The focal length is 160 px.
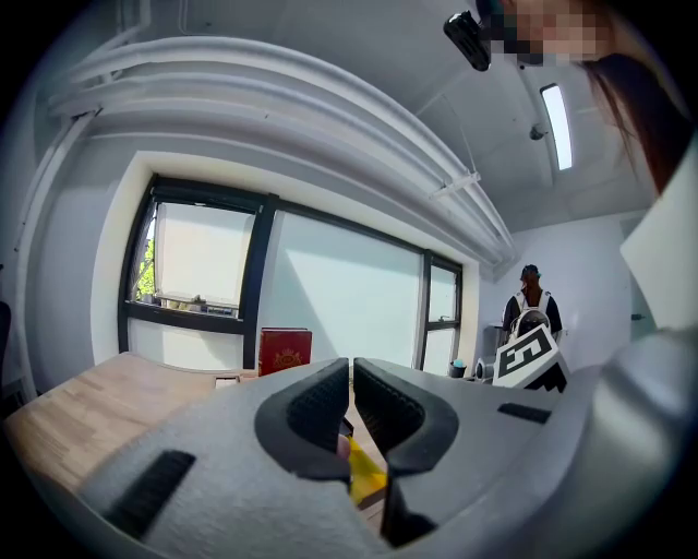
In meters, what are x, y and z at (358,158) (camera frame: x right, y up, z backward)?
(0.061, 0.768, -0.923)

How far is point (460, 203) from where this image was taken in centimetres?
115.9

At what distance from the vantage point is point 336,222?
4.136ft

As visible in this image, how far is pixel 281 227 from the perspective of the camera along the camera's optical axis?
1112mm

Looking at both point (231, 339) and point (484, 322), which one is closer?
point (231, 339)

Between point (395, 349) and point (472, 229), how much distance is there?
1.53 meters

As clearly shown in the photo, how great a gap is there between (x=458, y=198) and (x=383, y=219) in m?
0.66

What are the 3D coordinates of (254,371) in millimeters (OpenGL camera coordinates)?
(-438, -437, -645)

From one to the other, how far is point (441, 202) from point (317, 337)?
1.47m

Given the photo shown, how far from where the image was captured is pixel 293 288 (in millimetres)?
1134

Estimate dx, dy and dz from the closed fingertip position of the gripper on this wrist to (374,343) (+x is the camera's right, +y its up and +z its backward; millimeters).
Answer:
(227, -542, -1321)

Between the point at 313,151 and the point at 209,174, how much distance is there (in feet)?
2.21

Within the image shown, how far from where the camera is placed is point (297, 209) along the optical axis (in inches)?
44.08

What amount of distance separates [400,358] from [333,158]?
1.87 meters

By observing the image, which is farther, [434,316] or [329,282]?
[434,316]

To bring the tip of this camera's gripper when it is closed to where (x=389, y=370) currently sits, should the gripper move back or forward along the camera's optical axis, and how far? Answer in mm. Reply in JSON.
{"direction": "back", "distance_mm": 24}

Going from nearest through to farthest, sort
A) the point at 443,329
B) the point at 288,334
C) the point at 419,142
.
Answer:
1. the point at 288,334
2. the point at 419,142
3. the point at 443,329

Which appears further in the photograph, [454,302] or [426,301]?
[454,302]

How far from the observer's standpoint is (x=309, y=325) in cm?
116.8

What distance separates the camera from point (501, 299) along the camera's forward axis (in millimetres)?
2276

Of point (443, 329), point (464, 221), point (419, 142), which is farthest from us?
point (443, 329)

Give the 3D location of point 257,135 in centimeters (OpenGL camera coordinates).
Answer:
(-54.3, 85.2, -72.6)

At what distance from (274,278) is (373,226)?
907 millimetres

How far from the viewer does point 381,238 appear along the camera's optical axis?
4.833ft

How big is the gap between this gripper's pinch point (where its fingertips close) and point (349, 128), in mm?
991

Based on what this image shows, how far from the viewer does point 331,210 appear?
118.3cm

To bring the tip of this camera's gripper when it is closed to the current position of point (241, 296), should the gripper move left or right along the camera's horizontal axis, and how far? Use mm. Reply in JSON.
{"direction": "left", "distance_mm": 663}
